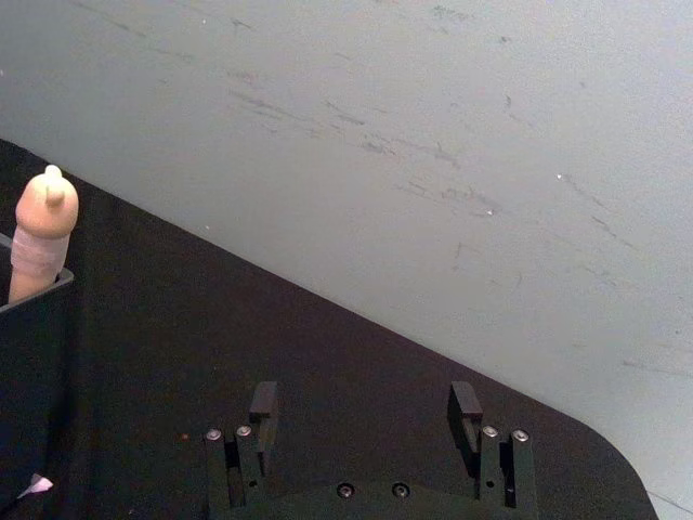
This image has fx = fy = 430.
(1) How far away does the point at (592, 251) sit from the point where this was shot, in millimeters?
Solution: About 371 millimeters from the camera.
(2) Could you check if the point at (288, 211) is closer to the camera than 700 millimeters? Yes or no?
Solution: Yes
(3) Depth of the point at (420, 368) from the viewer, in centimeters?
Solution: 40.4 centimeters, roughly.
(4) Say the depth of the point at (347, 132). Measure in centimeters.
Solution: It's about 39.4 centimeters away.
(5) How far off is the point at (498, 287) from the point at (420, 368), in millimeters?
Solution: The distance is about 107 millimeters.
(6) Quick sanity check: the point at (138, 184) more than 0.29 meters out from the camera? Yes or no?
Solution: Yes
